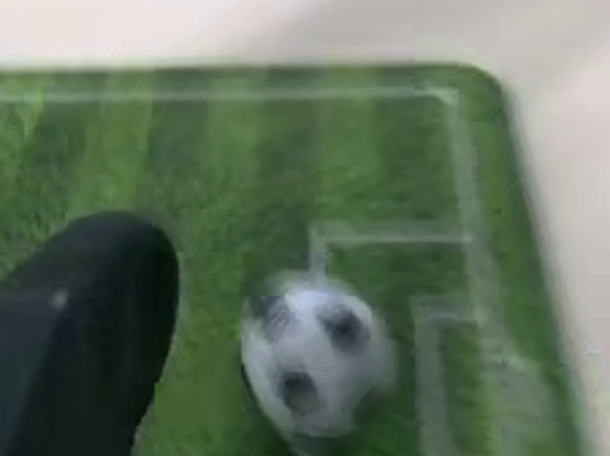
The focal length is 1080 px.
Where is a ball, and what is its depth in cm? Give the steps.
Location: (315, 354)
Opposite edges: (259, 406), (364, 301)
Apparent span = sqrt((364 - 259)^2 + (406 - 301)^2) = 148 px
Actual span: about 2.4 cm
Depth = focal length * actual span / apparent span = 1080 * 2.4 / 148 = 17.5 cm
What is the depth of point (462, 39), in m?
0.265
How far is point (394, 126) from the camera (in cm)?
23.5
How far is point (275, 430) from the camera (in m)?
0.170
